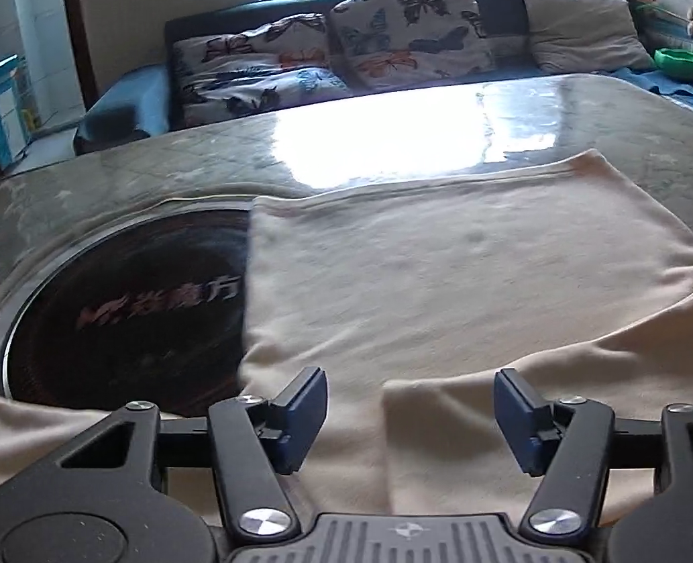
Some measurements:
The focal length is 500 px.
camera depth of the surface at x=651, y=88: 152.1 cm
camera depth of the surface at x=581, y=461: 7.7 cm
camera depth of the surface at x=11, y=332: 28.8 cm
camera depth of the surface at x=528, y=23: 191.2 cm
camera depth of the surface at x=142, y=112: 127.3 cm
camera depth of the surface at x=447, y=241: 30.4 cm
